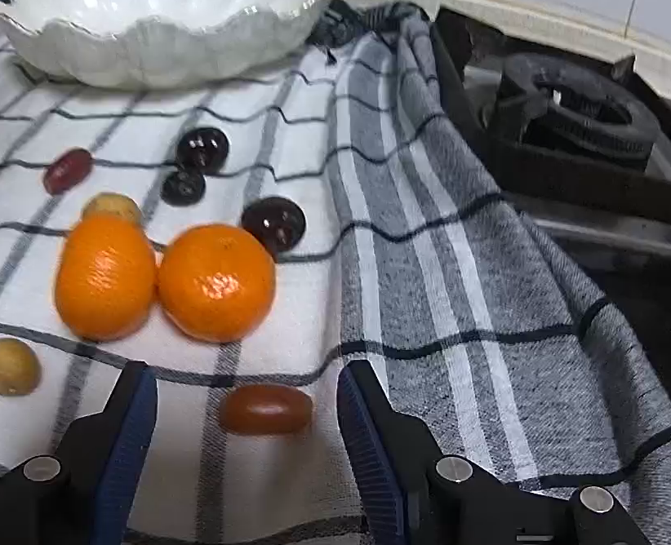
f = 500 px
[request] Depth-wise, which is further back, the white bowl near (x=158, y=28) or the checked cloth near (x=452, y=248)? Reply in plain English.
[reply] Of the white bowl near (x=158, y=28) and the checked cloth near (x=452, y=248), the more remote from the camera is the white bowl.
[request] At what distance from the camera does the point at (x=575, y=46) appear? Give it in mm. Reply in plain English.
[reply] The point at (x=575, y=46) sits 490 mm from the camera.
[request] is the point at (x=16, y=147) further away than 170 mm from cam
[reply] Yes.
[request] Could you estimate how far the point at (x=254, y=351) is from the camera? Give it in mm. Reply in plain English.
[reply] From the viewpoint of this photo, the point at (x=254, y=351) is 185 mm away.
